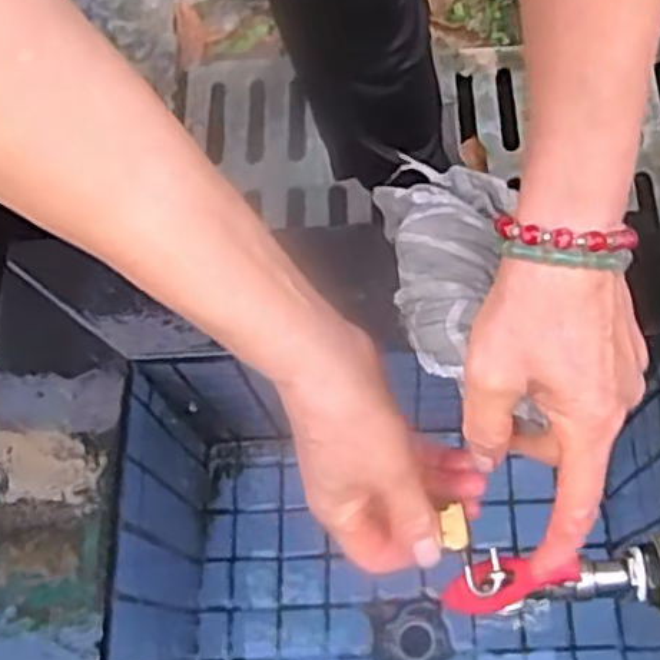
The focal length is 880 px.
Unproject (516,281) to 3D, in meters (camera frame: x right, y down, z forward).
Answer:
(0.072, -0.019, 0.337)

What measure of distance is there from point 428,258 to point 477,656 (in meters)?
0.63

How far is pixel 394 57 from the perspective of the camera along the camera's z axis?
729mm

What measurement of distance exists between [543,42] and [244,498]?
2.439 feet

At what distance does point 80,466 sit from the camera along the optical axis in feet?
2.23

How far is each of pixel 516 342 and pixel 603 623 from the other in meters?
0.66

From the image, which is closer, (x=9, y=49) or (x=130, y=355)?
(x=9, y=49)

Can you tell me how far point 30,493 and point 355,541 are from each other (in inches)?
12.98

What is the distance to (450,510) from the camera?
1.441 ft

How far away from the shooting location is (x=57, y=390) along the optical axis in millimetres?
700

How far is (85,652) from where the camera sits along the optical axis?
2.071 ft

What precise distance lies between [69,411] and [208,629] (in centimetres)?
33.8

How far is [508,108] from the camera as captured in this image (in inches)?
44.49

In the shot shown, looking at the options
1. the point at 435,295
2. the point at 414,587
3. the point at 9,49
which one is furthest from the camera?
the point at 414,587

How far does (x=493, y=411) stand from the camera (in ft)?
1.17

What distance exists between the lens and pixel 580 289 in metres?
0.33

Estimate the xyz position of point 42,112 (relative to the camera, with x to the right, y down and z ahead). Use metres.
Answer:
(-0.102, -0.078, 0.320)

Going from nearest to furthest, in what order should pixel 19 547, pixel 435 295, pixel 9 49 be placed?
pixel 9 49, pixel 435 295, pixel 19 547

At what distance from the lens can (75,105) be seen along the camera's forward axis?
0.33 meters

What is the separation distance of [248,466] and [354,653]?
22.8cm

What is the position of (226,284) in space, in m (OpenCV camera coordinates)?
(-0.041, -0.019, 0.362)
